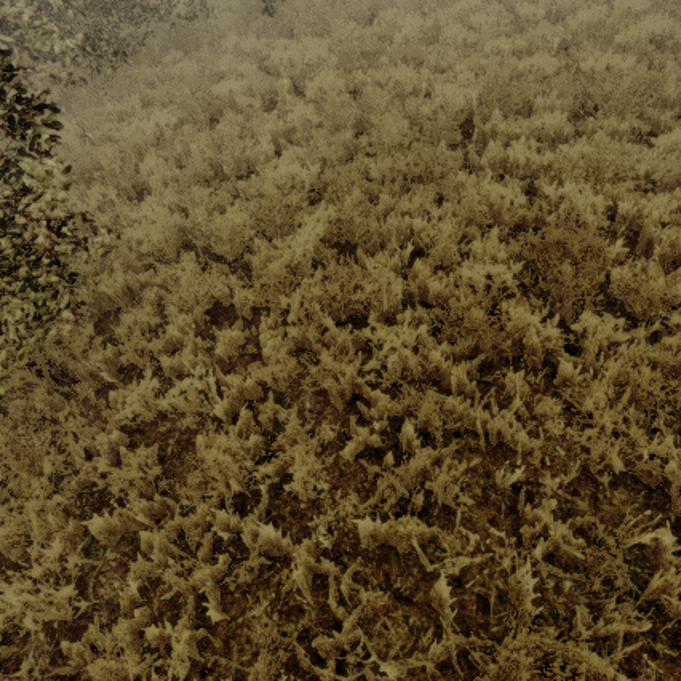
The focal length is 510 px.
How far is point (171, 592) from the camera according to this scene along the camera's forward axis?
361cm

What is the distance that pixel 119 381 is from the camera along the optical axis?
4807mm

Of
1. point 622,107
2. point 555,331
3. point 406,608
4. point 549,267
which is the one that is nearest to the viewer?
point 406,608

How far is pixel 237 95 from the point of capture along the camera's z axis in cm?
767

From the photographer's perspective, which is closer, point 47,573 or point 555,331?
point 47,573

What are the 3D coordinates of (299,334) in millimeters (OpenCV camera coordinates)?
(-388, -72, 4743)

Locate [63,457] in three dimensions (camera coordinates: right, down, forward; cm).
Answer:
(-219, 90, 404)

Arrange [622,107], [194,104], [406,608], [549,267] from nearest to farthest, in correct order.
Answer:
[406,608], [549,267], [622,107], [194,104]

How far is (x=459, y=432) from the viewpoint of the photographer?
4.20m

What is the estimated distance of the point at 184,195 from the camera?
5.86m

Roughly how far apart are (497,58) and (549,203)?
12.0 feet

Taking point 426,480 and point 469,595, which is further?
point 426,480

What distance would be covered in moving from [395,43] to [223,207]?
4569mm

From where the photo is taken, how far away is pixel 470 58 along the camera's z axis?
759 cm

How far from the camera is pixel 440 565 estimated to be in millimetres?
3628

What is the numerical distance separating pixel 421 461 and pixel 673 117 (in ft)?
20.3

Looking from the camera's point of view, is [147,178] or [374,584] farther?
[147,178]

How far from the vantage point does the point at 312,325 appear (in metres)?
4.62

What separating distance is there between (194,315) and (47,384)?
143cm

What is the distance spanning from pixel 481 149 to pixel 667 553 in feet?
16.5

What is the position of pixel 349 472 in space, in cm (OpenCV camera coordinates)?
(5, 98, 407)

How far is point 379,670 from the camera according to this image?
3.03 metres

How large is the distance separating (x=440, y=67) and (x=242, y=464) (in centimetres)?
720
